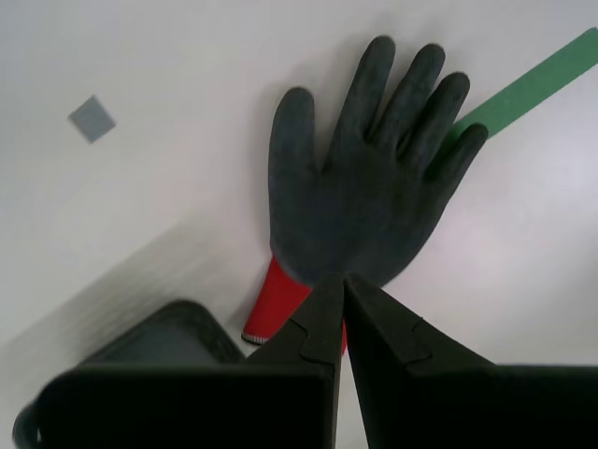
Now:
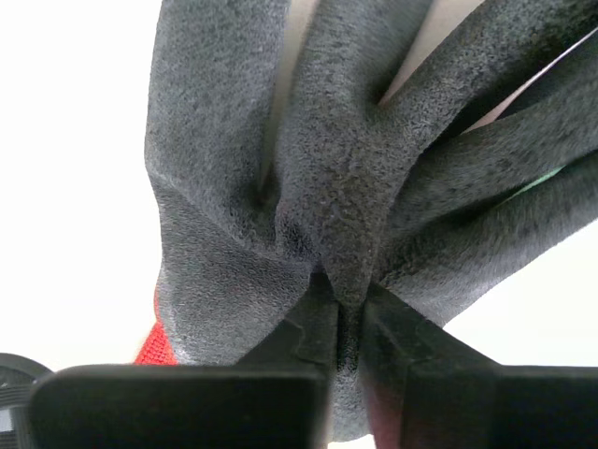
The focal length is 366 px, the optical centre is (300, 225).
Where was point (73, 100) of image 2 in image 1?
[226, 155]
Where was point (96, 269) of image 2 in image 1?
[226, 237]
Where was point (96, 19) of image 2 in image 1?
[239, 124]
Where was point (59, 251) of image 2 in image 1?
[210, 228]
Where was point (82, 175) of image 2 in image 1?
[226, 188]
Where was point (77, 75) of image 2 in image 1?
[229, 145]
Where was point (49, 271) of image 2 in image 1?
[202, 241]
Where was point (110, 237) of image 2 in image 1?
[234, 218]
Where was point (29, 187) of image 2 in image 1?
[199, 198]
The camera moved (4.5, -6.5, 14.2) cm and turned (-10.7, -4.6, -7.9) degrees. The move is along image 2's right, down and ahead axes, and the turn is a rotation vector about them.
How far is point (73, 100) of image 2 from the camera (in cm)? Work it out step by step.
In image 1: (226, 155)
Lens distortion: small
Corrected for the turn = (226, 155) rotated by (10.7, 4.6, 7.9) degrees = (268, 74)
Parallax in x = 268 − 73 = 195 px
Pixels from centre = 268 − 300 = -32 px
Depth = (focal length × move right − pixels from centre × move ahead) ÷ parallax = (366 × 4.5 − (-32) × 14.2) ÷ 195 = (1647 − (-454.4)) ÷ 195 = 2101.4 ÷ 195 = 10.8 cm
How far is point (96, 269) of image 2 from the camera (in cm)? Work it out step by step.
In image 1: (226, 237)
Lens distortion: small
Corrected for the turn = (226, 237) rotated by (10.7, 4.6, 7.9) degrees = (259, 160)
Parallax in x = 259 − 96 = 163 px
Pixels from centre = 259 − 300 = -41 px
Depth = (focal length × move right − pixels from centre × move ahead) ÷ parallax = (366 × 4.5 − (-41) × 14.2) ÷ 163 = (1647 − (-582.2)) ÷ 163 = 2229.2 ÷ 163 = 13.7 cm
